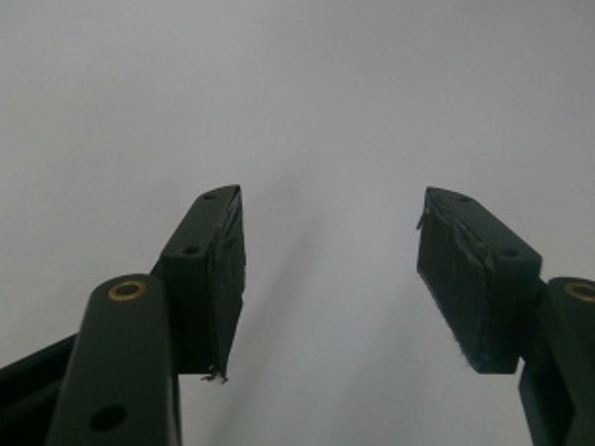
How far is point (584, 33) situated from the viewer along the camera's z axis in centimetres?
21.5

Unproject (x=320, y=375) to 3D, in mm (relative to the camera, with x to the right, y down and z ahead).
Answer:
(9, 56, 153)

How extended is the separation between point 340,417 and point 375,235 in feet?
0.23

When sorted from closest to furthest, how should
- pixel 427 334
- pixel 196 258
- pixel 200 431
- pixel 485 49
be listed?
pixel 196 258, pixel 200 431, pixel 427 334, pixel 485 49

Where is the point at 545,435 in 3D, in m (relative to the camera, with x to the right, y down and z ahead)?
(0.040, 0.034, 0.066)

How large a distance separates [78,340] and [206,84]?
0.449ft

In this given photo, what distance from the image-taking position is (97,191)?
160 millimetres

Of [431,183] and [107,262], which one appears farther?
[431,183]

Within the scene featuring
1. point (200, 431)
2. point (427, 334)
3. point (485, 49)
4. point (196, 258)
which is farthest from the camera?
point (485, 49)

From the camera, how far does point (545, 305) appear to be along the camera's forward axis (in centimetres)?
7.1

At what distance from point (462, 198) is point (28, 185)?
0.15 metres

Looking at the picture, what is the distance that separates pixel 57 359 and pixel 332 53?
165mm

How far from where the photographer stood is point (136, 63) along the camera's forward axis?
17.6 cm

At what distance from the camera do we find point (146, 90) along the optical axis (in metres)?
0.17

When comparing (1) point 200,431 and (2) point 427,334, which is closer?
(1) point 200,431

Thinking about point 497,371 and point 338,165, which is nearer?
point 497,371

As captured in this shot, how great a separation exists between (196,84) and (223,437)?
137 mm

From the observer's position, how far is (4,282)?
0.15m

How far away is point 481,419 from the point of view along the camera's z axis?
157mm

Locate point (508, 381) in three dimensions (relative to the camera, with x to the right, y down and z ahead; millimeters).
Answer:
(83, 62, 163)

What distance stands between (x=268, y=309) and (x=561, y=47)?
196 millimetres

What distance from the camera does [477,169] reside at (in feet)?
0.61

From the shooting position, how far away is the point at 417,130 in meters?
0.19
